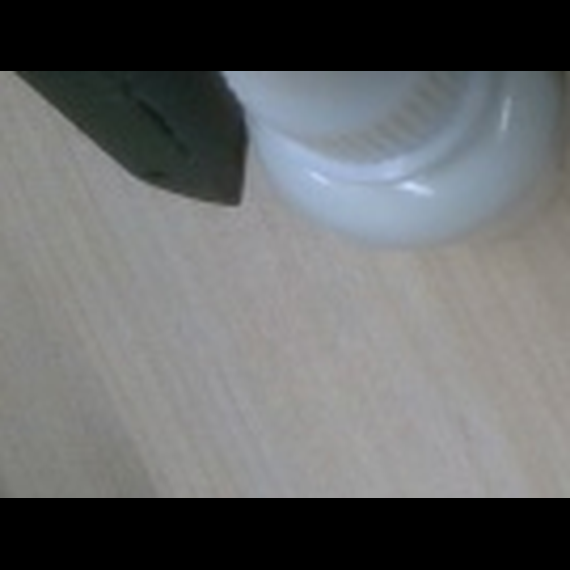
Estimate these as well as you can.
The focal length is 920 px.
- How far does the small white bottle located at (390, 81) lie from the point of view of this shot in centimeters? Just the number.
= 8.0
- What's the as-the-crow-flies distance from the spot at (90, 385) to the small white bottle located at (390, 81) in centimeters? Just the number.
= 8.6
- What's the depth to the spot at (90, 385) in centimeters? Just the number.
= 15.0
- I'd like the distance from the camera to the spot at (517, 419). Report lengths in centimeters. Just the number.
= 13.0
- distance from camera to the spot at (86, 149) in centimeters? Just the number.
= 14.9
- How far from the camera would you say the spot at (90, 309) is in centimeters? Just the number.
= 15.0
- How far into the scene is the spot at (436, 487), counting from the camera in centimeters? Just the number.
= 13.4
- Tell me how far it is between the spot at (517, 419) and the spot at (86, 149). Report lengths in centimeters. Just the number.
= 7.6
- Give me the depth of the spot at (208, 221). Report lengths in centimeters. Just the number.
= 14.4
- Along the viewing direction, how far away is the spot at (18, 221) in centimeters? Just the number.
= 15.3
